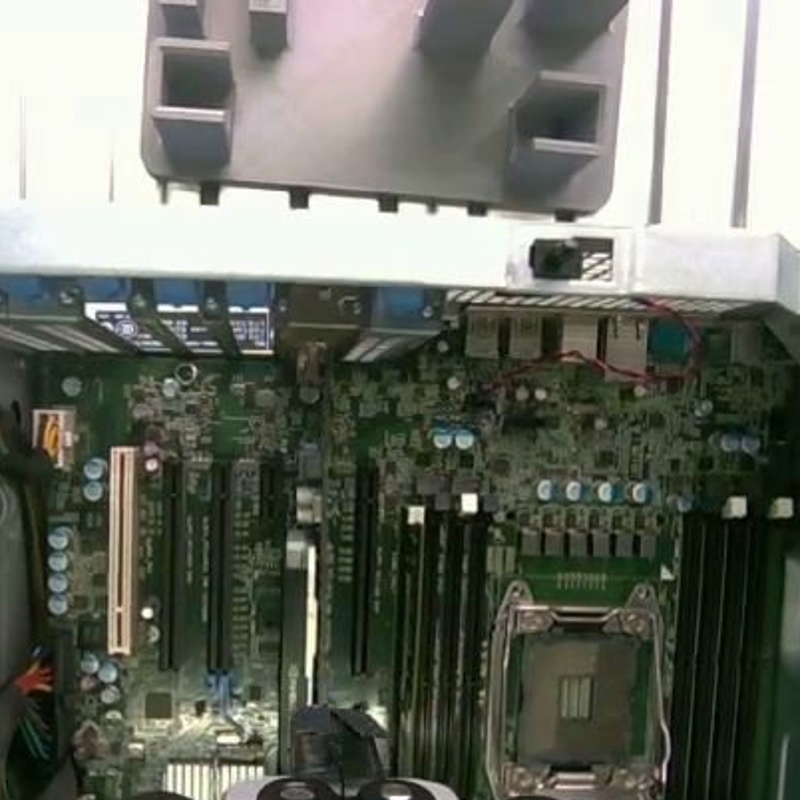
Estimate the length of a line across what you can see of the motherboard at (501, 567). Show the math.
True size ≈ 30.9 cm
Opposite edges: (49, 557), (767, 574)
Size in the image = √((767 − 49)² + (574 − 557)²) = 718 px
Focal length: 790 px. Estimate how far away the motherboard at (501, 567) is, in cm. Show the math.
Distance = focal length × true size ÷ size in the image = 790 × 30.9 ÷ 718 = 34.0 cm
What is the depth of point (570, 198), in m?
0.347
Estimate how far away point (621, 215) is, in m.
0.351
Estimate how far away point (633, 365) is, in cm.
30.6
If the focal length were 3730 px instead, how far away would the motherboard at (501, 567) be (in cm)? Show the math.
Distance = focal length × true size ÷ size in the image = 3730 × 30.9 ÷ 718 = 160.5 cm
